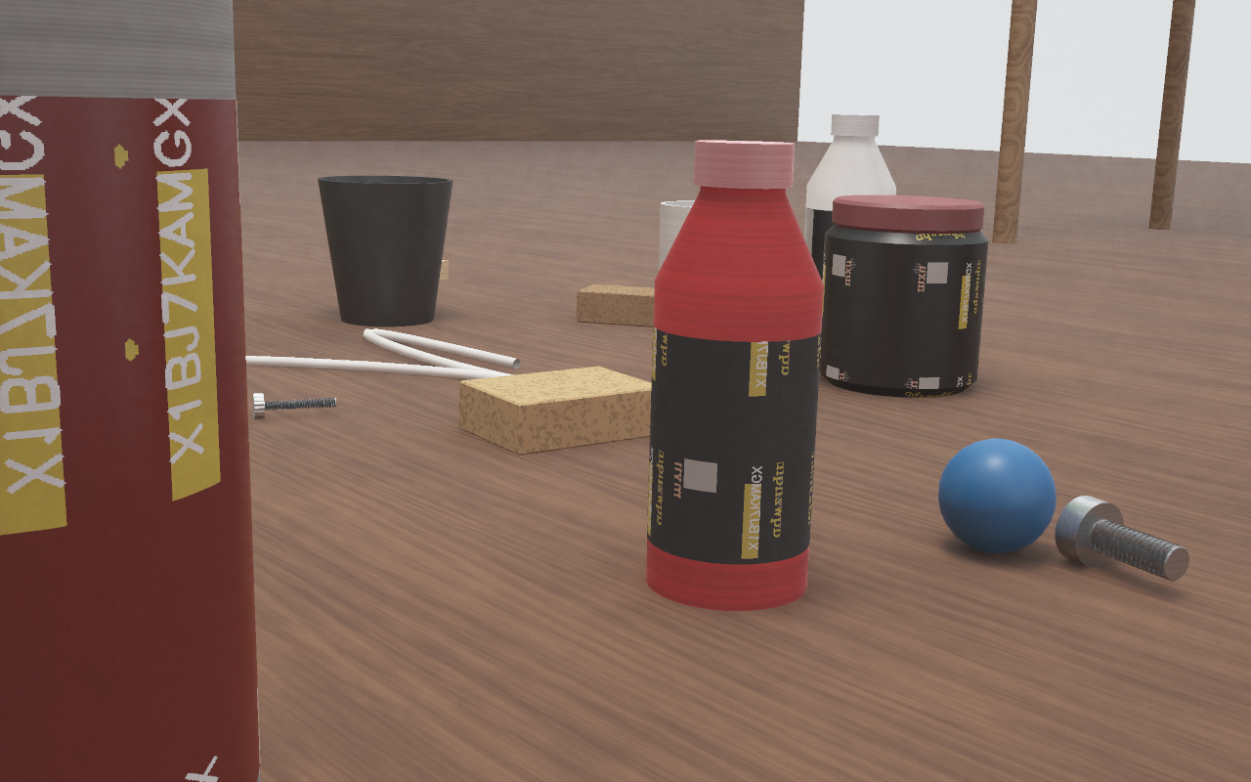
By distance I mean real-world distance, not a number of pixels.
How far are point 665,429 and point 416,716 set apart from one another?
0.121 meters

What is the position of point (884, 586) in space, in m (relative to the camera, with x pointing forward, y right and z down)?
(0.433, 0.084, 0.063)

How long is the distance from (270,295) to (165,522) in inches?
34.08

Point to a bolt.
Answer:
(287, 405)

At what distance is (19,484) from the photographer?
0.172 metres

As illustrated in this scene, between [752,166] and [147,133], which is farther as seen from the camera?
[752,166]

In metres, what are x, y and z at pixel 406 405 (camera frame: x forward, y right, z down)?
(0.671, -0.110, 0.007)

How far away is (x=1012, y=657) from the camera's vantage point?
379 mm

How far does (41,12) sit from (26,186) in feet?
0.070

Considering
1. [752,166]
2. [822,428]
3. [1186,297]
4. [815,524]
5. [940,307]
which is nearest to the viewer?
[752,166]

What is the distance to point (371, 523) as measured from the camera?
484 mm

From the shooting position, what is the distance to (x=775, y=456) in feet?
1.314

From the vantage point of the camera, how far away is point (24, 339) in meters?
0.169

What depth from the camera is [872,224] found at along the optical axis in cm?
70.4

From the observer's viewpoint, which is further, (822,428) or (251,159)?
(251,159)

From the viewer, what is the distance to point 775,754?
31.9cm

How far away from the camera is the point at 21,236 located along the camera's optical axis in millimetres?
166

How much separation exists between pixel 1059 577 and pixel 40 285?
0.361 metres
